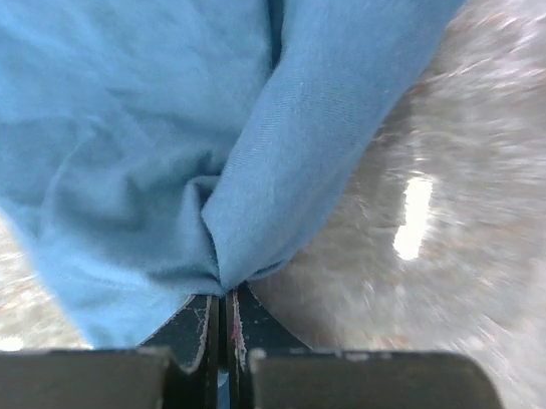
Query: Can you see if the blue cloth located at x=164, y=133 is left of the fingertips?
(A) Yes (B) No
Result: A
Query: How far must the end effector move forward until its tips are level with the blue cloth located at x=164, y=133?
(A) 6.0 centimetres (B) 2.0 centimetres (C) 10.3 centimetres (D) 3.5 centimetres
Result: A
